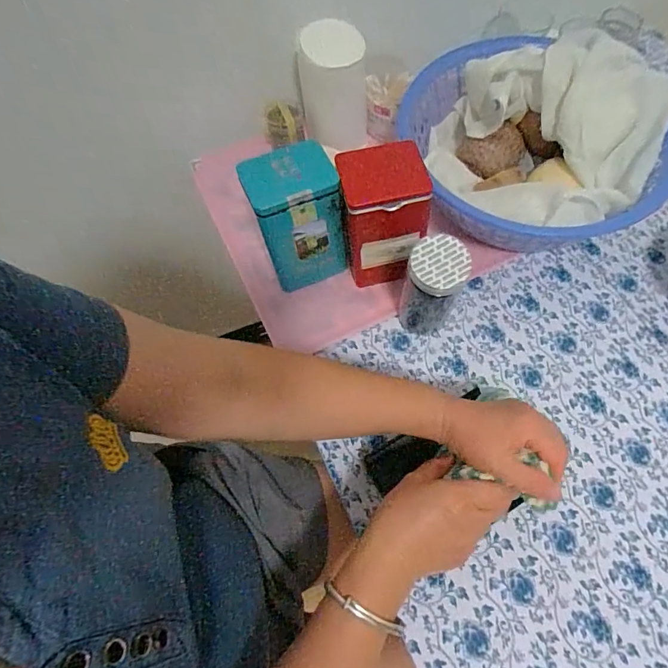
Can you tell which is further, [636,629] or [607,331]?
[607,331]

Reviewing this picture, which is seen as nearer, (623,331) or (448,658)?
(448,658)

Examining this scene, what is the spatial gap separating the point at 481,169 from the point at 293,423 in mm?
412

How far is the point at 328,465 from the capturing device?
0.446 metres

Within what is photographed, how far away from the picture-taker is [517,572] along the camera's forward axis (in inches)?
15.15

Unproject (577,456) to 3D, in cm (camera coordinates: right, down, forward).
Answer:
(25.1, 12.6, 42.5)

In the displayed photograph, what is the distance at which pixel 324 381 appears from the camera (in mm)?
358

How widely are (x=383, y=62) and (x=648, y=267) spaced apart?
445 mm

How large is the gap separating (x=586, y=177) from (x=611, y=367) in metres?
0.226

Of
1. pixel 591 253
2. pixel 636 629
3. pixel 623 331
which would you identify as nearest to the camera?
pixel 636 629

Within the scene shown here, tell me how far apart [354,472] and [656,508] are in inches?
11.78

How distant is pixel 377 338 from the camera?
505mm

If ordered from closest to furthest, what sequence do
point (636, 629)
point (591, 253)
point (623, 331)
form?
point (636, 629) → point (623, 331) → point (591, 253)

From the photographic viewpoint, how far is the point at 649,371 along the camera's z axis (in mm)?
455

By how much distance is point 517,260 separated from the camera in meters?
0.532

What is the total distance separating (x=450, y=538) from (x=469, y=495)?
34 mm

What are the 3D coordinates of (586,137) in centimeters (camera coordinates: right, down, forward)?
(29.2, -22.6, 49.1)

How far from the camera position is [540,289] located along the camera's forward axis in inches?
20.27

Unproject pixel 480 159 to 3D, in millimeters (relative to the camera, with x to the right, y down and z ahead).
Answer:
(187, -221, 555)

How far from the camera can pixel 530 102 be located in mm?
534

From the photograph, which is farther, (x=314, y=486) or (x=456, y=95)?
(x=456, y=95)

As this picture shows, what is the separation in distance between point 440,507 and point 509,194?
0.354m

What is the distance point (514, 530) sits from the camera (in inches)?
15.78
